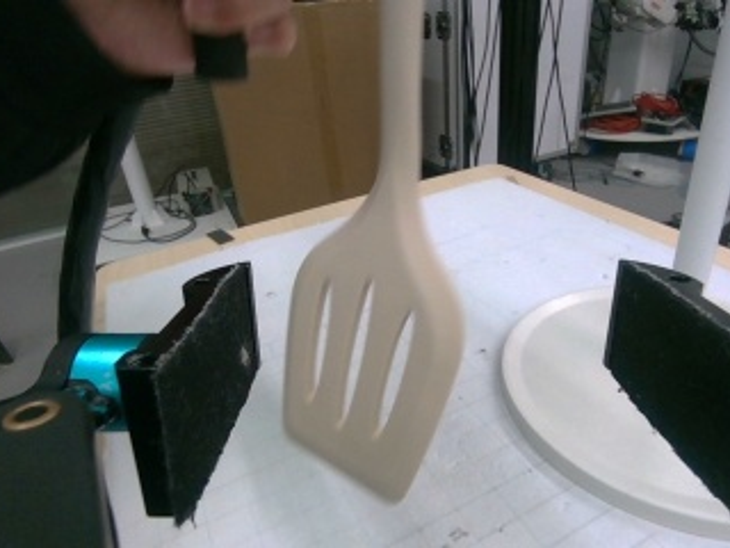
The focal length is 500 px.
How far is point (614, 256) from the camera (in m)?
0.47
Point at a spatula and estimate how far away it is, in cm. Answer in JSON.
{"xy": [375, 334], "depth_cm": 15.4}
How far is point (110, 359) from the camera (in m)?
0.07
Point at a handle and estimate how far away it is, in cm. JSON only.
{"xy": [217, 51], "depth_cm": 22.4}
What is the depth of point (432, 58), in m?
2.40
